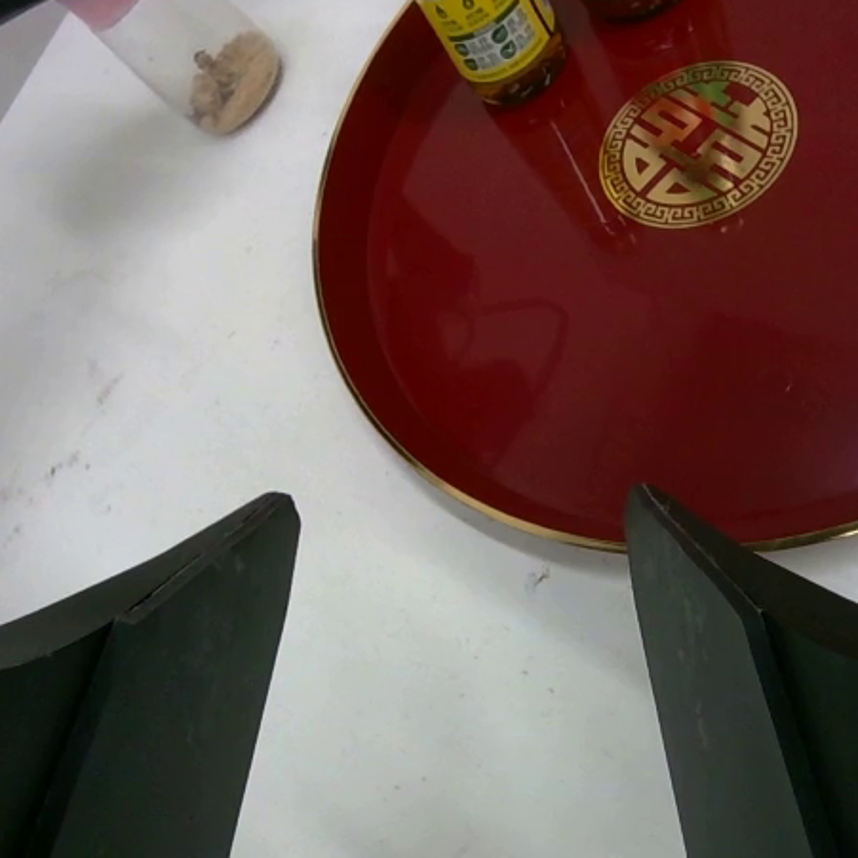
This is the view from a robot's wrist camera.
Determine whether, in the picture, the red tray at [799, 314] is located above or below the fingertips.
above
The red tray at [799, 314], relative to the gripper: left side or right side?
right
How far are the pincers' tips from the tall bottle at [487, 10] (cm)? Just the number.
20.3
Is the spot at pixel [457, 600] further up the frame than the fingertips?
no
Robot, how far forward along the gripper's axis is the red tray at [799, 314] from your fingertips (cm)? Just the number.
8.8
